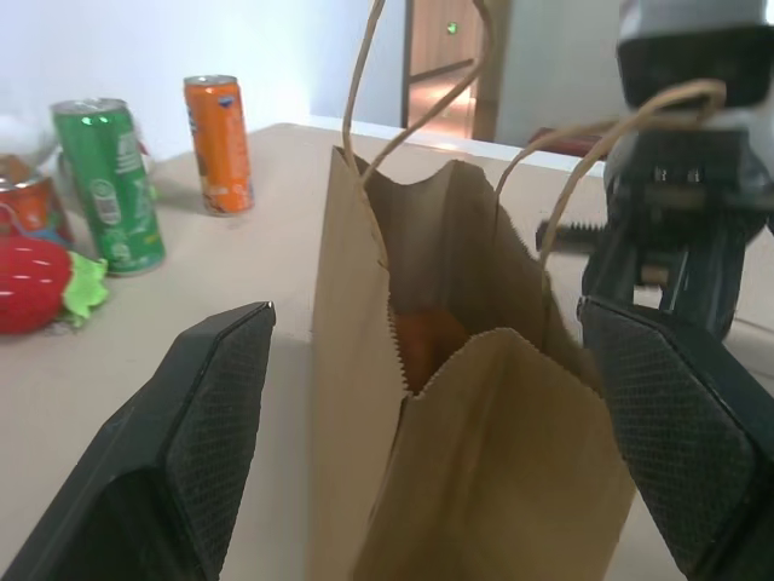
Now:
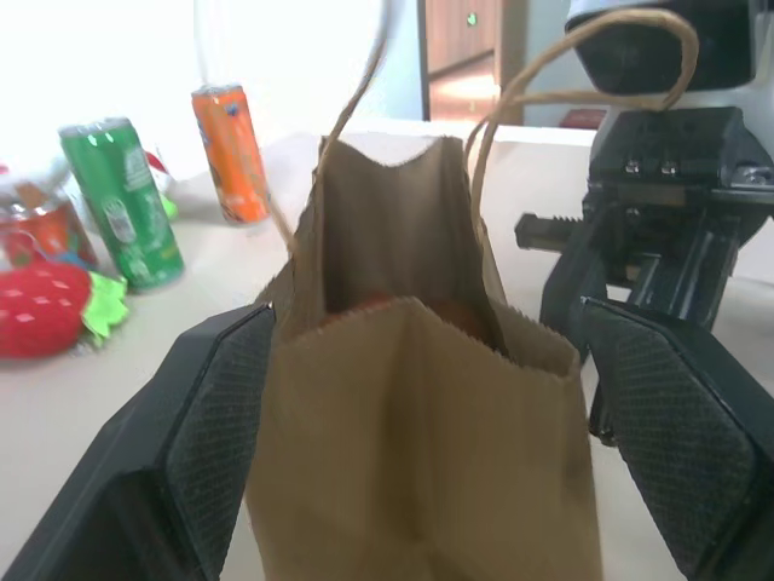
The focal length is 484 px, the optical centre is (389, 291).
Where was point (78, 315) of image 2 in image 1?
[58, 294]
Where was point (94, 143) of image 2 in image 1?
[88, 123]
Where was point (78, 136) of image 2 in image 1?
[71, 114]
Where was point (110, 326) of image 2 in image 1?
[90, 307]
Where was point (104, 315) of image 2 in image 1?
[84, 296]
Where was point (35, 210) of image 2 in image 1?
[17, 184]
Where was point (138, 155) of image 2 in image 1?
[131, 138]
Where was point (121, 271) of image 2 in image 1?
[101, 252]
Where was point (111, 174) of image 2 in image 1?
[102, 156]
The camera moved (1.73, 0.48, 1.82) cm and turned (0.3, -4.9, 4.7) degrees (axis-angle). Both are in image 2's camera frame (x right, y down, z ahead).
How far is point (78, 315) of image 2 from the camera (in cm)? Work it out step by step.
Match in image 1: (58, 294)
Lens distortion: small
Without the rotation = (58, 294) rotated by (-0.3, 4.9, -4.7) degrees = (117, 320)
Disparity in x = 117 - 78 = 39 px
Pixels from centre = 117 - 389 = -272 px
Depth = (focal length * move right - pixels from centre * move ahead) / disparity = (484 * 1.73 - (-272) * 1.82) / 39 = (837.32 - (-495.04)) / 39 = 1332.36 / 39 = 34.2 cm
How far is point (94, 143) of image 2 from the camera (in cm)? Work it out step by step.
Match in image 1: (88, 123)
Lens distortion: small
Without the rotation = (88, 123) rotated by (-0.3, 4.9, -4.7) degrees = (131, 156)
Disparity in x = 131 - 94 = 37 px
Pixels from centre = 131 - 389 = -258 px
Depth = (focal length * move right - pixels from centre * move ahead) / disparity = (484 * 1.73 - (-258) * 1.82) / 37 = (837.32 - (-469.56)) / 37 = 1306.88 / 37 = 35.3 cm
